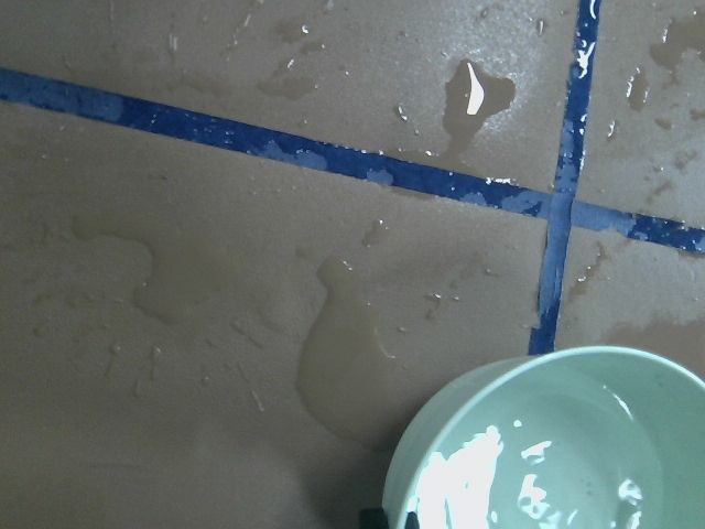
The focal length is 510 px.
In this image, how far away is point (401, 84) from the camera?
0.606ft

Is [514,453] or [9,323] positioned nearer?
[9,323]

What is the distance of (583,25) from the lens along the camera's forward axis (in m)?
0.200

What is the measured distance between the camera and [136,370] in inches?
6.49

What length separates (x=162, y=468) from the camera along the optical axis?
166 millimetres

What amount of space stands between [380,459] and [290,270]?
0.073 m

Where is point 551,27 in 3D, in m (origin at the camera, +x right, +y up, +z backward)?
(0.077, 0.093, -0.197)

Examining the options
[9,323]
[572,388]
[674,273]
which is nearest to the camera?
[9,323]

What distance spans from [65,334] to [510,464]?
158 mm

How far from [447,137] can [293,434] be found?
11.9 centimetres

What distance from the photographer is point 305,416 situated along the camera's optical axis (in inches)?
6.91

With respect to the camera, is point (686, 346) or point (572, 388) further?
point (686, 346)

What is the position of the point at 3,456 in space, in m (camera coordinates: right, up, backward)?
(-0.107, -0.058, -0.157)

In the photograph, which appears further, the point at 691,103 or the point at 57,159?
the point at 691,103

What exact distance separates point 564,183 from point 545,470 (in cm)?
10.8

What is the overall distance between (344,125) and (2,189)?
0.364ft

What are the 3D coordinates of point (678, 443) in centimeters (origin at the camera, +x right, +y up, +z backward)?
(11.4, -6.2, -17.9)

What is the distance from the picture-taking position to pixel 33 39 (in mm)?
161

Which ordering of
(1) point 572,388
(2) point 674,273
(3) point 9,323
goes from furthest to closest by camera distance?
(2) point 674,273 > (1) point 572,388 > (3) point 9,323

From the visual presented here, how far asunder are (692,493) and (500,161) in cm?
13.6

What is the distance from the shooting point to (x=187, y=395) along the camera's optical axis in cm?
16.8

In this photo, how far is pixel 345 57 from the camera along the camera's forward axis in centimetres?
18.1

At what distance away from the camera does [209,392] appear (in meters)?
0.169
